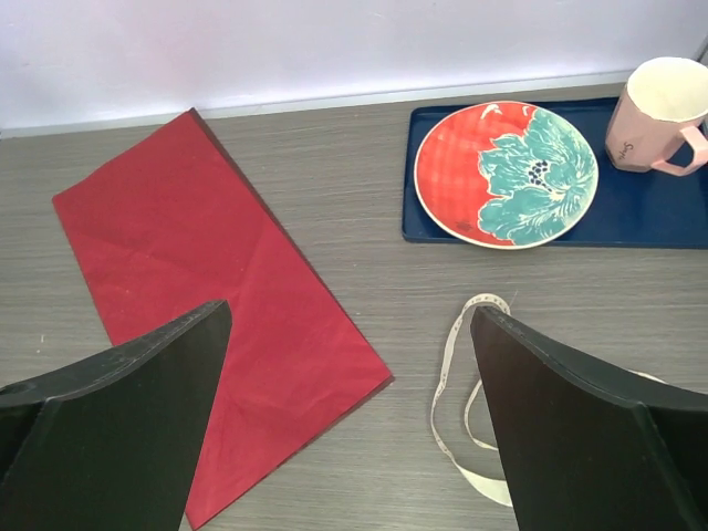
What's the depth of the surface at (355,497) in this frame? 17.2 inches
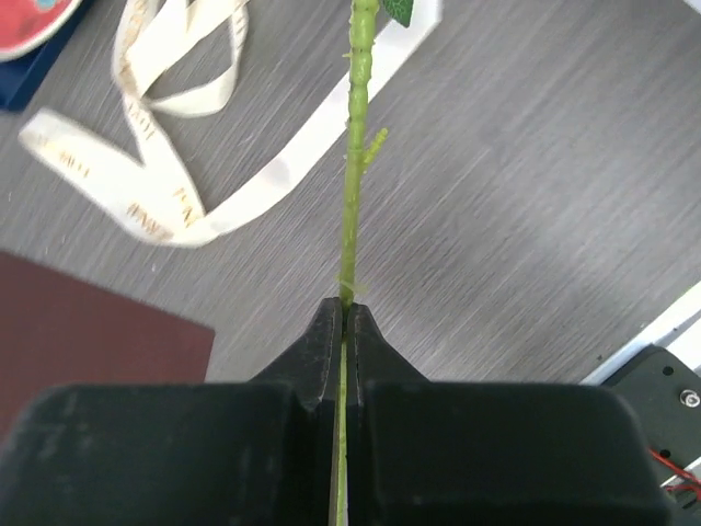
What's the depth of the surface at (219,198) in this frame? 12.8 inches
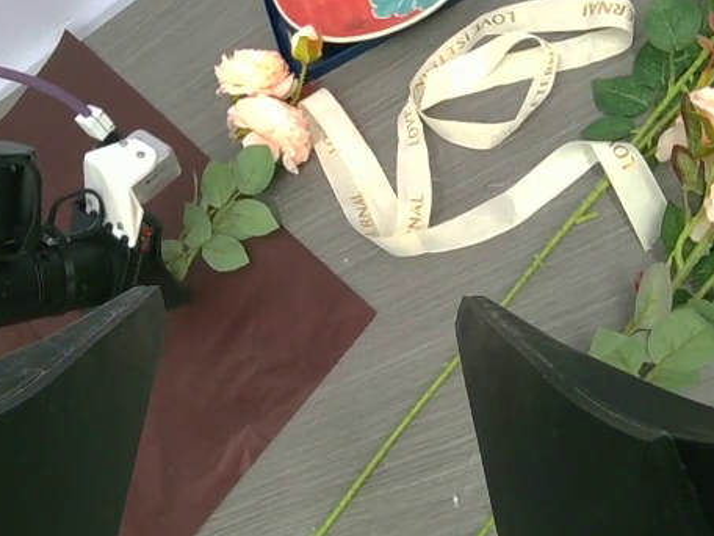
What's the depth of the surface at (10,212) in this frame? 13.9 inches
